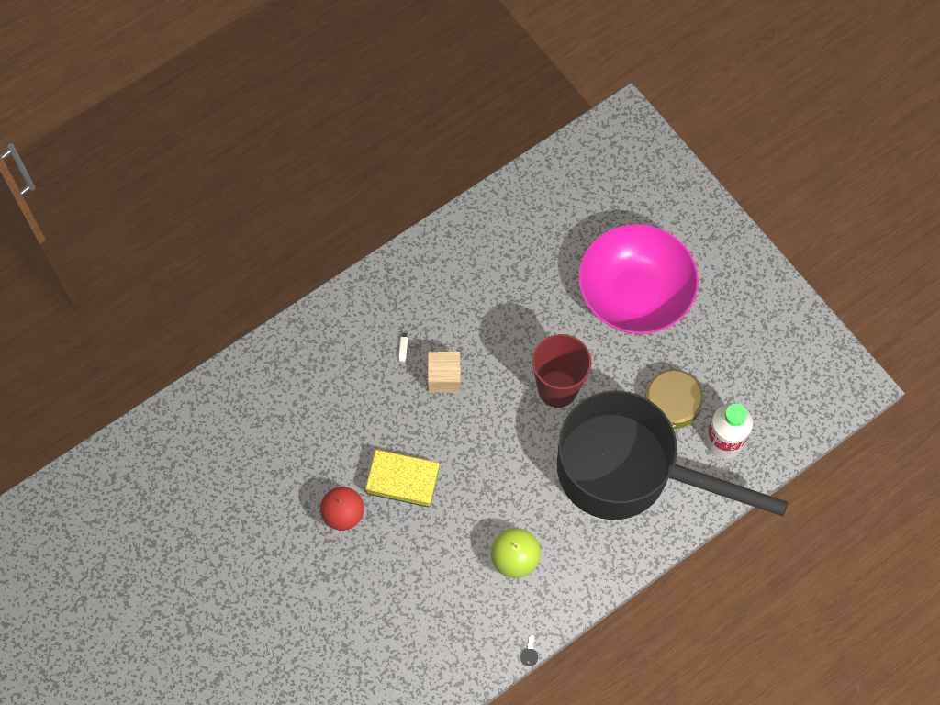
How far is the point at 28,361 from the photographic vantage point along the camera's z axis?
11.233 ft

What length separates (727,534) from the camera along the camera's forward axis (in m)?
3.301

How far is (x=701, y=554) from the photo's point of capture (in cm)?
328.6

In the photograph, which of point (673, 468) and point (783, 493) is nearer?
point (673, 468)

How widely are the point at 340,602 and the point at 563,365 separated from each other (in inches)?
19.06

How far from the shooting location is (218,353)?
2.576 metres

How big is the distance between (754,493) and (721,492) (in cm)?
4.5

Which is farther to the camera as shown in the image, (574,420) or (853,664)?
(853,664)

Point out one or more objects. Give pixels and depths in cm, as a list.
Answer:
- bowl [638, 279]: 262.1 cm
- bottle [728, 430]: 243.3 cm

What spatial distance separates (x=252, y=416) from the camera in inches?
99.97

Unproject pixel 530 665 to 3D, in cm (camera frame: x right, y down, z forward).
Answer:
(8.5, 44.5, 240.4)

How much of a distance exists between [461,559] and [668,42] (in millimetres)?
1645

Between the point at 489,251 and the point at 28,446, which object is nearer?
the point at 489,251

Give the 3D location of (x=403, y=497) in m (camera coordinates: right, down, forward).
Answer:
(-0.097, 0.211, 2.469)

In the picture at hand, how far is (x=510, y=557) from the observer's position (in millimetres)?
2397

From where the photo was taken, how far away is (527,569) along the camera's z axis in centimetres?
240.6

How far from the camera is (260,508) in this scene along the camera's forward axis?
2.487 m

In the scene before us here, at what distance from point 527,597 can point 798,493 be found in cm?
105.7
